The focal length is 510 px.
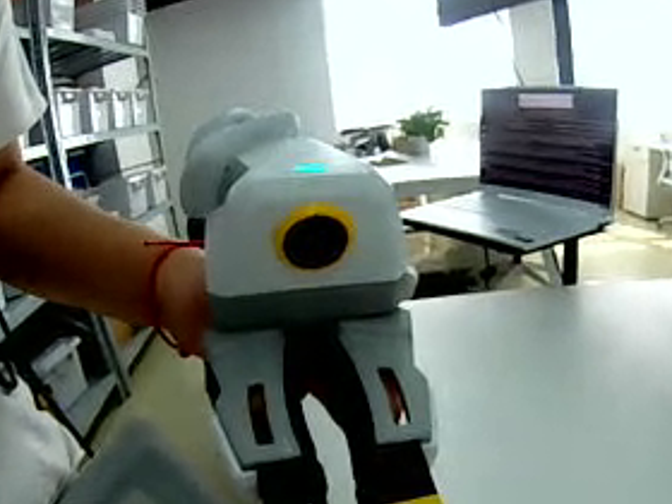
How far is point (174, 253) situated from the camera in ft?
0.876

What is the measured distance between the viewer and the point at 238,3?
397.6 cm

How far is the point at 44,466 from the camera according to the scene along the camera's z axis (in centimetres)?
25.2

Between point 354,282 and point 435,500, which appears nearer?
point 435,500

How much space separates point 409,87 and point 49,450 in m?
4.265

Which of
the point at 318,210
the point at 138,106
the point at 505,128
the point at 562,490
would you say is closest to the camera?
the point at 318,210

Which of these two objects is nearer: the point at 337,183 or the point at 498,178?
the point at 337,183

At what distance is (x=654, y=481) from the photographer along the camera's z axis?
0.362 m

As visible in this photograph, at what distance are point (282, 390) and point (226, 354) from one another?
2.8 cm

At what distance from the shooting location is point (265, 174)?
175 mm

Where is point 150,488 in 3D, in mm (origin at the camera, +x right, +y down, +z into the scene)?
(-140, 163, 323)

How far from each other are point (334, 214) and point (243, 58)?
14.191 feet

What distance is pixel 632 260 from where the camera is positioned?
121.66 inches

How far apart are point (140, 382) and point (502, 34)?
12.669ft

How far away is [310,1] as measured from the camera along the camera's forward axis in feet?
13.024

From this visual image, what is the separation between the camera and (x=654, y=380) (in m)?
0.515

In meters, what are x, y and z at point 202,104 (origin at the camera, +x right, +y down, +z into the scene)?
(-1.129, -1.319, 4.176)

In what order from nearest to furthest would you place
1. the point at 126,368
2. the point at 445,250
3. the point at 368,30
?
the point at 126,368 → the point at 445,250 → the point at 368,30

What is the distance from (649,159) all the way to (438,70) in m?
1.927

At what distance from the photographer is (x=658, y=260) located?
3.046 m

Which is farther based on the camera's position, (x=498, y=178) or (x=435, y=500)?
(x=498, y=178)

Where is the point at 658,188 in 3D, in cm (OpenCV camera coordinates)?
(272.4, -73.6, 379.1)
